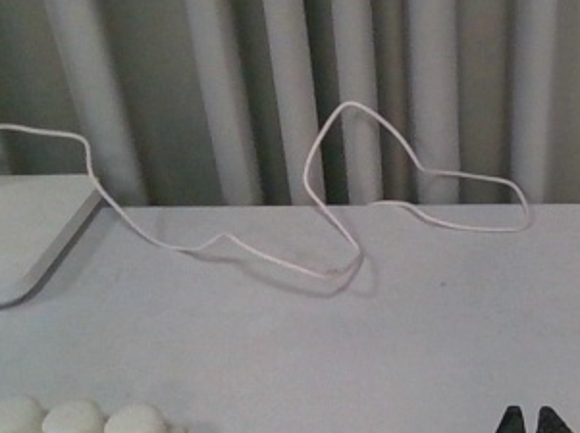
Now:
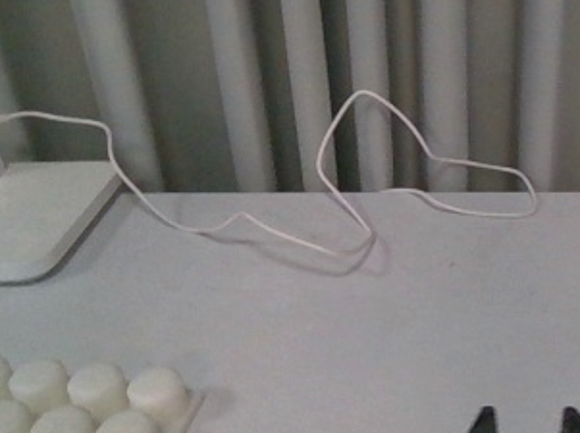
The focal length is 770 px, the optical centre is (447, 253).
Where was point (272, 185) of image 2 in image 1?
[258, 198]
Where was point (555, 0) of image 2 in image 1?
[548, 8]
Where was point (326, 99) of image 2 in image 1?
[312, 109]
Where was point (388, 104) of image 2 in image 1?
[376, 115]
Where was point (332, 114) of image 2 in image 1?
[318, 125]
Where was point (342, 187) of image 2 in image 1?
[329, 200]
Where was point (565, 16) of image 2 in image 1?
[558, 24]
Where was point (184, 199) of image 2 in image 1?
[166, 214]
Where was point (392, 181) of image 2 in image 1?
[381, 193]
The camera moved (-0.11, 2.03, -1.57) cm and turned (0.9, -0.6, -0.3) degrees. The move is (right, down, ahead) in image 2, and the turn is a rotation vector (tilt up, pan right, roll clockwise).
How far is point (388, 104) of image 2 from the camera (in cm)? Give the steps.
Match in image 1: (376, 115)
Lens distortion: small
Corrected for the turn = (376, 115) rotated by (-0.9, 0.6, 0.3) degrees = (385, 127)
Disparity in y = 127 − 104 = 23 px
Pixels from centre = 127 − 253 = -126 px
Depth = (focal length × move down − pixels from centre × move ahead) ÷ disparity = (770 × 2.03 − (-126) × (-1.57)) ÷ 23 = (1563.1 − 197.82) ÷ 23 = 1365.28 ÷ 23 = 59.4 cm
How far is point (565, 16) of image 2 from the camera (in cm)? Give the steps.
Match in image 1: (558, 24)
Lens distortion: small
Corrected for the turn = (558, 24) rotated by (-0.9, 0.6, 0.3) degrees = (567, 37)
Disparity in y = 37 − 16 = 21 px
Pixels from centre = 37 − 253 = -216 px
Depth = (focal length × move down − pixels from centre × move ahead) ÷ disparity = (770 × 2.03 − (-216) × (-1.57)) ÷ 21 = (1563.1 − 339.12) ÷ 21 = 1223.98 ÷ 21 = 58.3 cm
